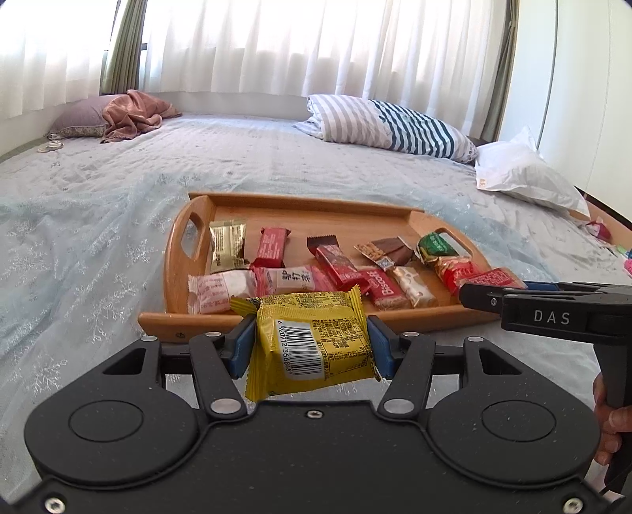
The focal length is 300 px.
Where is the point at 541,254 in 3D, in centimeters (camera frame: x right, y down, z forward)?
(48.0, 1.1, 49.3)

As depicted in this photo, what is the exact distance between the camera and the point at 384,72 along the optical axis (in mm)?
1471

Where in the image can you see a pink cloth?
(132,113)

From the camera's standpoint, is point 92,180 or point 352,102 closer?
point 92,180

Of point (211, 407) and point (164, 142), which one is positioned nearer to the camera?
point (211, 407)

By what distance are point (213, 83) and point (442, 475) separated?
5.773ft

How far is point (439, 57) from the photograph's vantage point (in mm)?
1420

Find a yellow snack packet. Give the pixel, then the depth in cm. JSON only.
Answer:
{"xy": [312, 344], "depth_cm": 12.6}

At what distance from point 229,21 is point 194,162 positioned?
1227 millimetres

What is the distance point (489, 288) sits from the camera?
0.540 feet

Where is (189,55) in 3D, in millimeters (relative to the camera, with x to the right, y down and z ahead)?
(-702, -1087, 1283)

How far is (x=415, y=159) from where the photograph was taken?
1136 mm

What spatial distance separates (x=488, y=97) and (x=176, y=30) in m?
1.998

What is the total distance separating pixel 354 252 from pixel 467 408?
0.299 metres

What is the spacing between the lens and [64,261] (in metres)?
0.220

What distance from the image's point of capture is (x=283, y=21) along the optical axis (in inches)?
49.63

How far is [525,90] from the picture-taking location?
1236 mm

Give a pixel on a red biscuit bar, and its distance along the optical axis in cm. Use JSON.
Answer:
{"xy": [385, 287], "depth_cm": 28.6}

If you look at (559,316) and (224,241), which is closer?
(559,316)

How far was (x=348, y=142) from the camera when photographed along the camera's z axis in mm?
1158

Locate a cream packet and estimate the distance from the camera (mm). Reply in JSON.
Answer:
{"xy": [413, 285], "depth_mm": 283}
